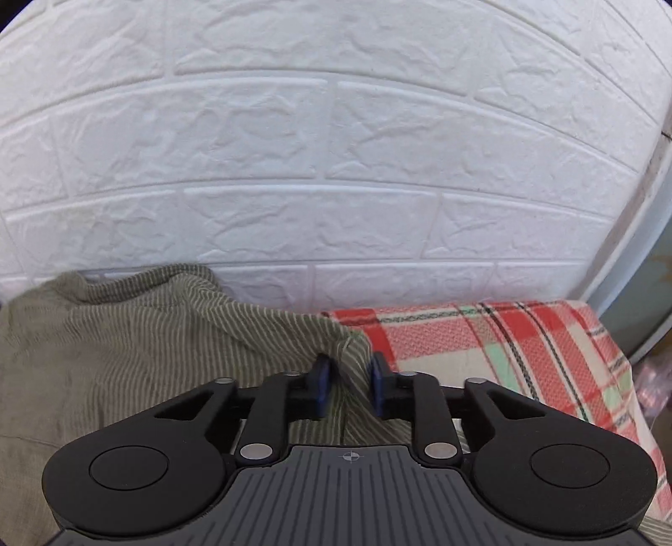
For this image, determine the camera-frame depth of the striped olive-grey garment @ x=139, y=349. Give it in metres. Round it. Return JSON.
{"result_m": 0.17}
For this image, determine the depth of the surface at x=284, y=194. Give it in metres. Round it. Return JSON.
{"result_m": 0.21}
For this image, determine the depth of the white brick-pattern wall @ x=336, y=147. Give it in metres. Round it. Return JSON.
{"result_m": 0.19}
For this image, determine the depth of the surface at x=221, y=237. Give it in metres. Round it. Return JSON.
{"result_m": 0.22}
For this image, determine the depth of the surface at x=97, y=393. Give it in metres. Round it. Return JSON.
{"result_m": 0.14}
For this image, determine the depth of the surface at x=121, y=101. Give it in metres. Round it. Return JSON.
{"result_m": 0.13}
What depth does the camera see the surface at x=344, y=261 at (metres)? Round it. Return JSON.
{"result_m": 0.27}
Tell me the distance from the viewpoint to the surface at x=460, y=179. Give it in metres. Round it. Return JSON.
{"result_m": 0.23}
